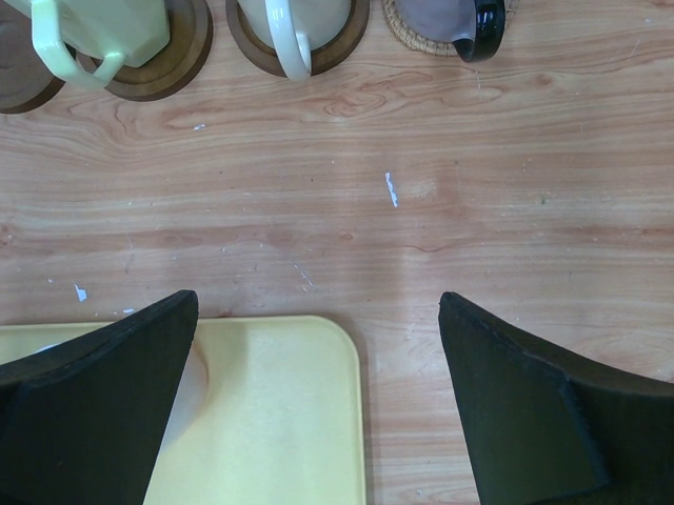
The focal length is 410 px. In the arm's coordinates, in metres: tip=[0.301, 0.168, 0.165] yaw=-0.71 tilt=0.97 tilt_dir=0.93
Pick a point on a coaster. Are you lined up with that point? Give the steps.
Coaster: pixel (333, 53)
Where the gripper would land if lowered straight down: (345, 296)
Offset right in the image ≈ -0.008 m
Offset up in the image ≈ 0.179 m
Image right, in the arm's axes = (cos(yaw), sin(yaw)) = (cos(-0.71), sin(-0.71)) = (0.758, -0.652)
Image up, in the arm's axes = (-sin(yaw), cos(yaw)) = (0.652, 0.758)
Move = offset right · image right + offset up · image up = -0.008 · (0.758, -0.652) + 0.179 · (0.652, 0.758) = (0.111, 0.141) m
New position = tip + move = (0.301, 0.168) + (0.111, 0.141) = (0.412, 0.309) m
Length of the move = √(0.111² + 0.141²) = 0.179 m
Lined up (within 0.02 m)? 0.179 ≥ 0.02, so no
